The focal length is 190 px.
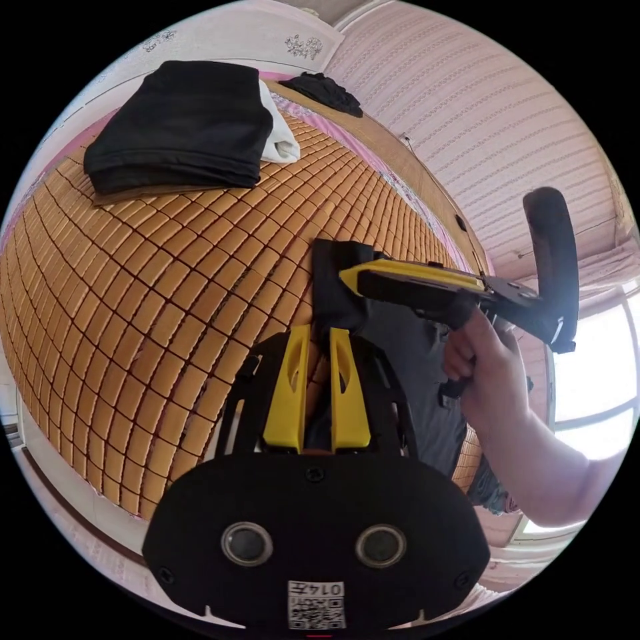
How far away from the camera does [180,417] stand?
12.0 centimetres

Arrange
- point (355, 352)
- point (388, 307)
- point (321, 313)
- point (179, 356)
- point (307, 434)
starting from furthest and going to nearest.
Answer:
point (388, 307), point (321, 313), point (307, 434), point (179, 356), point (355, 352)

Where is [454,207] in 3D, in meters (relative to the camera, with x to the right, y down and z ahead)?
(0.890, -0.807, 0.929)

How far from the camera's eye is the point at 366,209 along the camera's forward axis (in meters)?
0.319

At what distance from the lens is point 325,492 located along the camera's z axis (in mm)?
40

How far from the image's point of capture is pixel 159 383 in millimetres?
117

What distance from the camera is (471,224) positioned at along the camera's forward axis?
3.746 feet

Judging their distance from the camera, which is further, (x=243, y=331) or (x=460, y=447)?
(x=460, y=447)

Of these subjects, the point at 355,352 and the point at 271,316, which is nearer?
the point at 355,352

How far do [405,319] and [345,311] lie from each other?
123 mm

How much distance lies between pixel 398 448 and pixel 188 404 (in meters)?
0.159

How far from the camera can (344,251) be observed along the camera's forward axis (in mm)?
245

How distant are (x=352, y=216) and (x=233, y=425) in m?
0.331

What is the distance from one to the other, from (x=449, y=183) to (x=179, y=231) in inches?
66.54

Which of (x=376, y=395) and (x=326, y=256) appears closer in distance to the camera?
(x=376, y=395)

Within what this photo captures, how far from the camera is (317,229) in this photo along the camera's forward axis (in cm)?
24.0

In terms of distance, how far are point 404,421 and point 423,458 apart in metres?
0.320

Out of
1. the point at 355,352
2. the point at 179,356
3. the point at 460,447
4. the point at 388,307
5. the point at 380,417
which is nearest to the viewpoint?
the point at 380,417

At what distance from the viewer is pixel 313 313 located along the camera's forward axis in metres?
0.209

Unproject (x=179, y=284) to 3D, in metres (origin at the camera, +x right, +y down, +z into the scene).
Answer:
(-0.133, -0.038, 0.140)

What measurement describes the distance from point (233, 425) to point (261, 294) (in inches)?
5.56

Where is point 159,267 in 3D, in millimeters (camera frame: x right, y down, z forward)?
(-156, -56, 131)

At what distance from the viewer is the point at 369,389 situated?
7.8cm
